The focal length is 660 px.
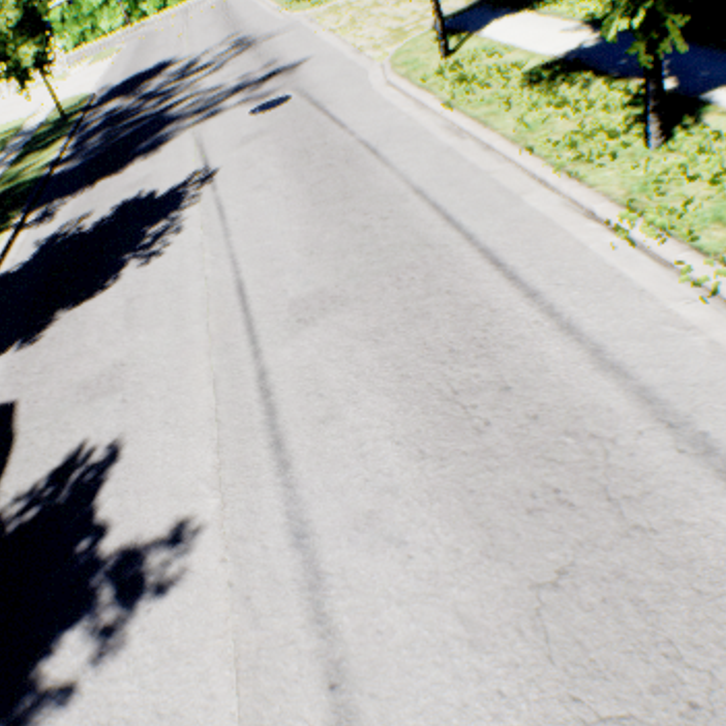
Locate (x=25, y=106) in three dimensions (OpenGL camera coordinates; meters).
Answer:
(-17.53, 13.38, -32.04)

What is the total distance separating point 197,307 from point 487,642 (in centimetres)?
576

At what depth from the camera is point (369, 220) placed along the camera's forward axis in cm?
906

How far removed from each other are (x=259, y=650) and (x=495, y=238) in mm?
5217

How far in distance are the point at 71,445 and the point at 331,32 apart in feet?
59.5

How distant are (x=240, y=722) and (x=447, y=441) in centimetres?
254

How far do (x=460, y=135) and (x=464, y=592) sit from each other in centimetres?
807

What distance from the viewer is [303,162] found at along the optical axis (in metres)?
11.8

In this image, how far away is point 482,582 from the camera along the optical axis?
4.30 metres

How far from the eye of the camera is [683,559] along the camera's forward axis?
417 centimetres

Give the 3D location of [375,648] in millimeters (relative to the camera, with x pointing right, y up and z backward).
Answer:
(51, -1738, -4089)

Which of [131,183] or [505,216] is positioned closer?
[505,216]

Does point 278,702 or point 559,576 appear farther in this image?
point 559,576

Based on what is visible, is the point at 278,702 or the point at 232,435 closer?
the point at 278,702

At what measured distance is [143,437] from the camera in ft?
21.1

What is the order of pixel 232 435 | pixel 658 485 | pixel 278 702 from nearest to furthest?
pixel 278 702, pixel 658 485, pixel 232 435

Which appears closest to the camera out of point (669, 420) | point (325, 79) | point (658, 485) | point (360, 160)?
point (658, 485)

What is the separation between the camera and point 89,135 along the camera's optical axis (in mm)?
20472

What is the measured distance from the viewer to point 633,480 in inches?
184

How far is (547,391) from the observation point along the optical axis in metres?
5.56

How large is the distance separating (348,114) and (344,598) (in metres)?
11.0

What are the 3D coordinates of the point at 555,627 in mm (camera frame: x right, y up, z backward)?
(1051, -1500, -3980)

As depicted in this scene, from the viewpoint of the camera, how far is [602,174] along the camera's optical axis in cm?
800
